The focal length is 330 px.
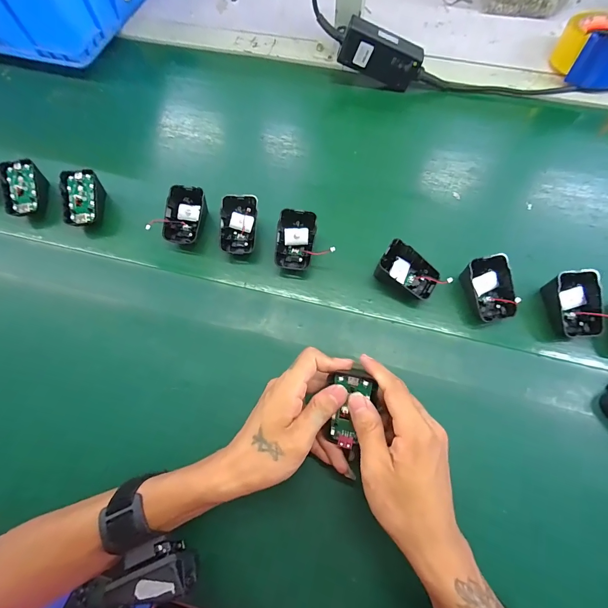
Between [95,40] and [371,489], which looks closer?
[371,489]

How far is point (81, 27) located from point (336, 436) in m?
0.689

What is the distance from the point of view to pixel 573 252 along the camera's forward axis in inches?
15.90

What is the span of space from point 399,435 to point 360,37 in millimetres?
512

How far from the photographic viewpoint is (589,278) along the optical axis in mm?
354

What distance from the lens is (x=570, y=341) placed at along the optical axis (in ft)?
1.202

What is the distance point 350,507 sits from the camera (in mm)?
312

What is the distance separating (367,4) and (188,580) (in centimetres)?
83.6

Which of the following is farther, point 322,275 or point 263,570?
point 322,275

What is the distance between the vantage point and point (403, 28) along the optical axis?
56.3cm

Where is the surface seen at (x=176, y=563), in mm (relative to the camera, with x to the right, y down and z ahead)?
(-97, 196, 250)

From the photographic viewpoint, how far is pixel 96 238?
0.435m

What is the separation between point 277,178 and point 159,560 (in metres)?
0.444

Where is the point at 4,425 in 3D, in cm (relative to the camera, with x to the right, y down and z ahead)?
(-32.8, 13.3, 36.2)

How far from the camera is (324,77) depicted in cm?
53.2

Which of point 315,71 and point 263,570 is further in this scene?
point 315,71

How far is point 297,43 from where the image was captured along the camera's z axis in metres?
0.551

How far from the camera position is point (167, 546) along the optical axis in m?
0.261

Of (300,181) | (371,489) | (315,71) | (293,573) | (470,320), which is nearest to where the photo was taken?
(371,489)

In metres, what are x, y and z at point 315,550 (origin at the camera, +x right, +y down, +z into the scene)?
(0.011, 0.226, 0.303)

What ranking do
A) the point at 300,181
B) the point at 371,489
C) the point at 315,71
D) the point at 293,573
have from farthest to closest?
the point at 315,71 > the point at 300,181 > the point at 293,573 > the point at 371,489

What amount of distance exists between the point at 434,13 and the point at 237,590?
0.867m

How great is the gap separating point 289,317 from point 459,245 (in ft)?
0.783
